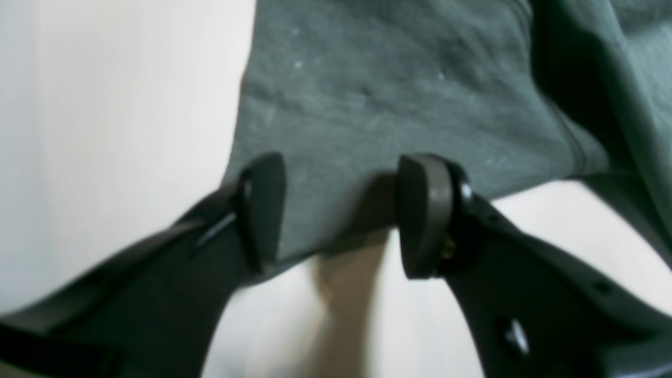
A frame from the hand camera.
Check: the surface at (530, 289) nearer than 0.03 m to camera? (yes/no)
no

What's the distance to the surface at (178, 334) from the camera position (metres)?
0.065 m

